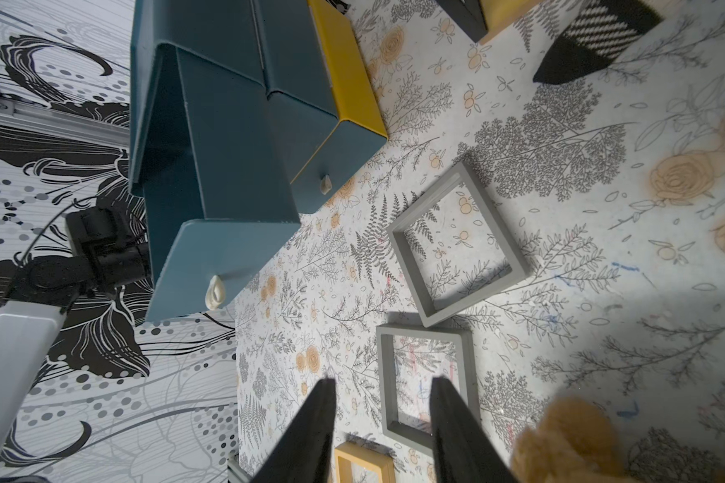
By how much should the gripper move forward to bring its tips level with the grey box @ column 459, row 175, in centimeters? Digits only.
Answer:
19.2
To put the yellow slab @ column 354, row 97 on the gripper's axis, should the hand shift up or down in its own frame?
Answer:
up
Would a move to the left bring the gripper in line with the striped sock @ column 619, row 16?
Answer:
no
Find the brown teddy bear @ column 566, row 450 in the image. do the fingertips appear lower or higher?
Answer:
higher
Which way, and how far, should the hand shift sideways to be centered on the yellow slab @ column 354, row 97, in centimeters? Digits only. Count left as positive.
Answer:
3.4
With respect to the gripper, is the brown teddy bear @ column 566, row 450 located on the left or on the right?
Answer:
right
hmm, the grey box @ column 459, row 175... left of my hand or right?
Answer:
right
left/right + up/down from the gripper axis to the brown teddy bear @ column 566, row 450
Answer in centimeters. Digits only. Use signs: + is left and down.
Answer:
(-9.9, 7.7)
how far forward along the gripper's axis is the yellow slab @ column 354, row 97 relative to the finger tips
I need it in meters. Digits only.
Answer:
0.284
